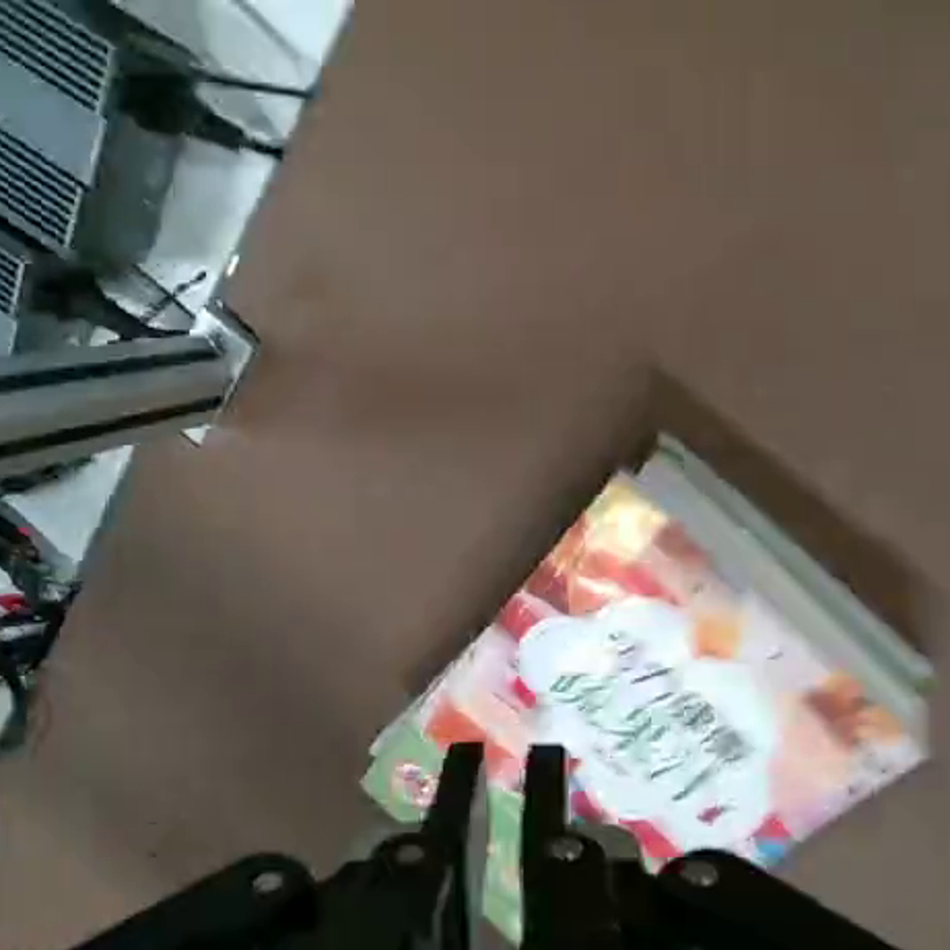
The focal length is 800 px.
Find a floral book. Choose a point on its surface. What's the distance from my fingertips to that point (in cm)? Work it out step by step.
Where the fingertips would meet: pixel (511, 777), depth ~ 15.6 cm
Floral book: pixel (728, 711), depth ~ 35.5 cm
Forward = object depth - fingertip depth = 35.5 - 15.6 = 19.9 cm
Right of the fingertips ~ 8.6 cm
Down from the fingertips ~ 4.1 cm
Straight-line distance = sqrt(forward**2 + right**2 + down**2) = sqrt(19.9**2 + 8.6**2 + 4.1**2) = 22.1 cm
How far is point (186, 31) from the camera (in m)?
0.418
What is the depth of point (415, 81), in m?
0.382
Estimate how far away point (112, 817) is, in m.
0.605
